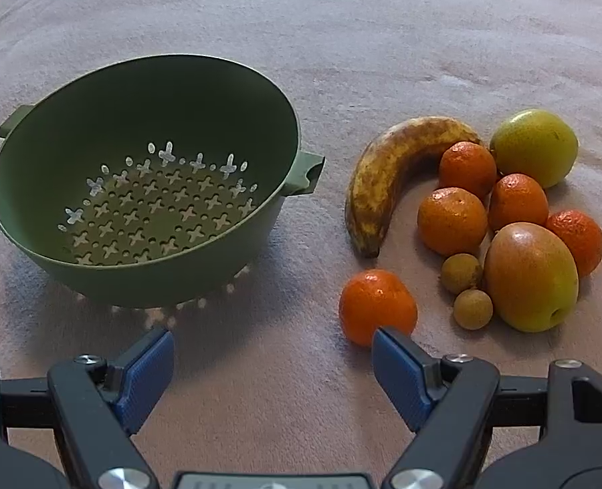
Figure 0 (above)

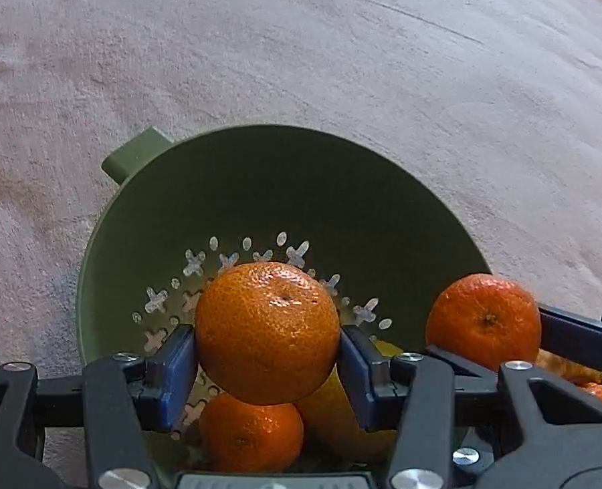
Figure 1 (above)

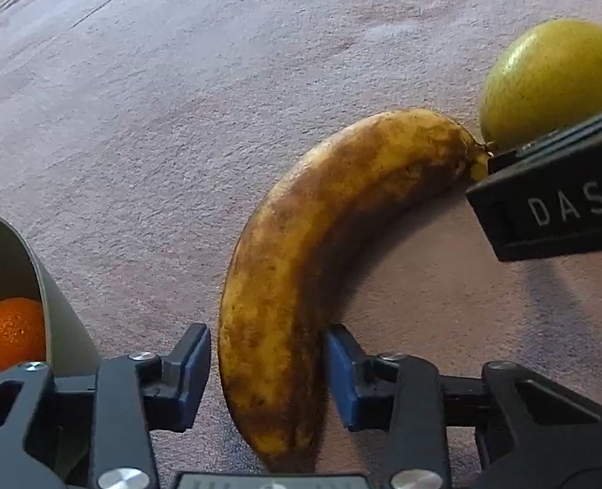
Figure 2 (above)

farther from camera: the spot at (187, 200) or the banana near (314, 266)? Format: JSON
{"value": "spot at (187, 200)"}

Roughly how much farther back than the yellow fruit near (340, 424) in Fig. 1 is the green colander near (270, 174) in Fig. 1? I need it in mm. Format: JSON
{"value_mm": 44}

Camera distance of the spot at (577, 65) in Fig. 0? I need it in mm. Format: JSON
{"value_mm": 458}

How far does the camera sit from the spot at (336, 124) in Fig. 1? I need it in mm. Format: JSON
{"value_mm": 378}

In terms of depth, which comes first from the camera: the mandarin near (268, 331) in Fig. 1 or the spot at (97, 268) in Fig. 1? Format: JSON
{"value": "mandarin near (268, 331) in Fig. 1"}

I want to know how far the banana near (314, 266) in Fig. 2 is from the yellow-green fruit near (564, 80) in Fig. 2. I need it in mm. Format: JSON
{"value_mm": 100}

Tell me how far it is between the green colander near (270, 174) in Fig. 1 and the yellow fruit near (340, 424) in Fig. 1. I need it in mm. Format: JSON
{"value_mm": 128}

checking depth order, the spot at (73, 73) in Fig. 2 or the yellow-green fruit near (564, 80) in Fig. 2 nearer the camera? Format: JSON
{"value": "yellow-green fruit near (564, 80) in Fig. 2"}

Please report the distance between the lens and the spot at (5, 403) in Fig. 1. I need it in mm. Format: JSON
{"value_mm": 75}

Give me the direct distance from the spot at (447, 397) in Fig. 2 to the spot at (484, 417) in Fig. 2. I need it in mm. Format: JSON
{"value_mm": 10}

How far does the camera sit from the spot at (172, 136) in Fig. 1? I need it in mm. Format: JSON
{"value_mm": 315}

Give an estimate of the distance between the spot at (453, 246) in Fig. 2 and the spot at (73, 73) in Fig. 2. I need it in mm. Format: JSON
{"value_mm": 356}

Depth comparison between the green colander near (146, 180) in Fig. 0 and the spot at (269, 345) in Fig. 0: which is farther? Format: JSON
{"value": "green colander near (146, 180) in Fig. 0"}

